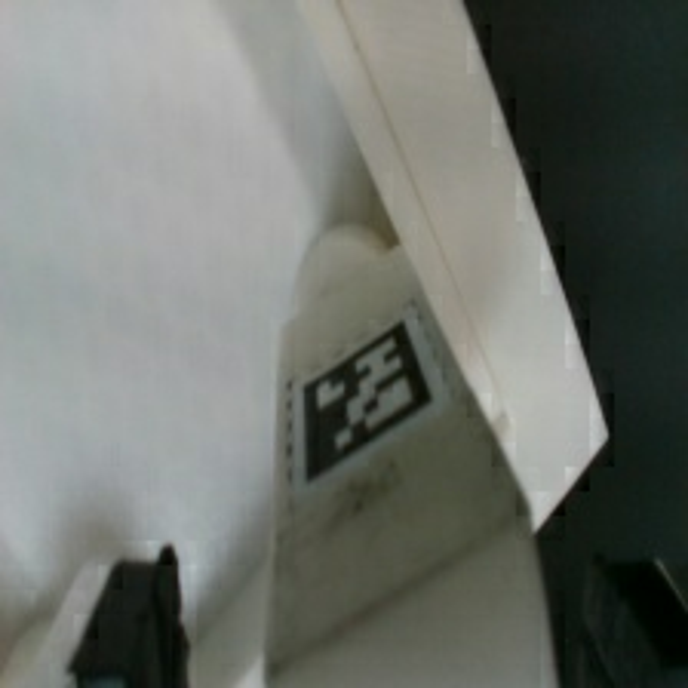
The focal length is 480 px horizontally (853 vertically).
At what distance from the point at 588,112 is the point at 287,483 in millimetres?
109

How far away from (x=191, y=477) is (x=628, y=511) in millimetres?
144

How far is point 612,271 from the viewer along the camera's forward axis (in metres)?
0.15

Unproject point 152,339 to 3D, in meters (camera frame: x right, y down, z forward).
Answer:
(-0.055, 0.000, 0.136)

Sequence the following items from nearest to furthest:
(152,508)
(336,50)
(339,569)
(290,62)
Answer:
1. (339,569)
2. (336,50)
3. (290,62)
4. (152,508)

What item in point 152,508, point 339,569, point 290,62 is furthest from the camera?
point 152,508

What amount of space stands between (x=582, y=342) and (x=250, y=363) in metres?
0.10

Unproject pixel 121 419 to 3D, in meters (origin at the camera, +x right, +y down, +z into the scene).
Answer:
(-0.065, 0.013, 0.139)

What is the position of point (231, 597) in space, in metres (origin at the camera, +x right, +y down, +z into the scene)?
(-0.037, 0.046, 0.154)

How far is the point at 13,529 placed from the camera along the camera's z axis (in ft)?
0.47

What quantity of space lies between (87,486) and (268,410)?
5.4 centimetres

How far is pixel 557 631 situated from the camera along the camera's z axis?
17.3cm

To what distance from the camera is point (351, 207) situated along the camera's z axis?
0.13m

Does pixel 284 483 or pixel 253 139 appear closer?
pixel 284 483

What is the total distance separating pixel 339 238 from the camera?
0.431 feet

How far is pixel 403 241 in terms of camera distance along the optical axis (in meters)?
0.11

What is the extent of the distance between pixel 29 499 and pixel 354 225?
0.342ft

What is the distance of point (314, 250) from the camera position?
13.3cm

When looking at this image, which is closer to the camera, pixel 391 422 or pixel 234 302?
pixel 391 422

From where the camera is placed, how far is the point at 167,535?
0.486 feet

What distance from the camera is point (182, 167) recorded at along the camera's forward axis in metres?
0.13

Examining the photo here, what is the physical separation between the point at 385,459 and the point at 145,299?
0.09 meters
